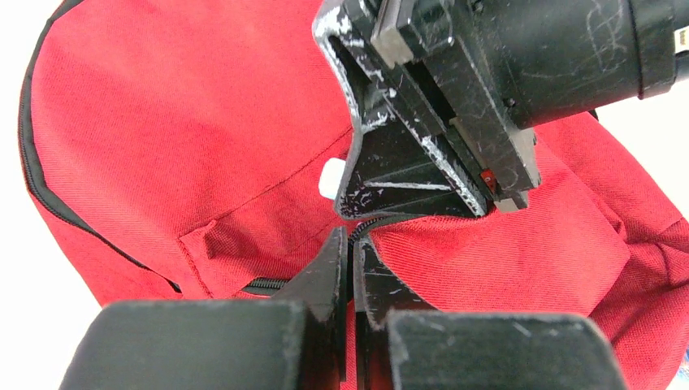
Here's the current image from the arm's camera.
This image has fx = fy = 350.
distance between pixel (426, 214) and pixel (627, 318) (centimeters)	14.5
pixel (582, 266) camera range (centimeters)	20.3
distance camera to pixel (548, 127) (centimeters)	25.5
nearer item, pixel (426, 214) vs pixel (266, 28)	pixel (426, 214)
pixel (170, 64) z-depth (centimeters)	23.7
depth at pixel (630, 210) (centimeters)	23.0
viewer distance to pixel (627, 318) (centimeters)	20.2
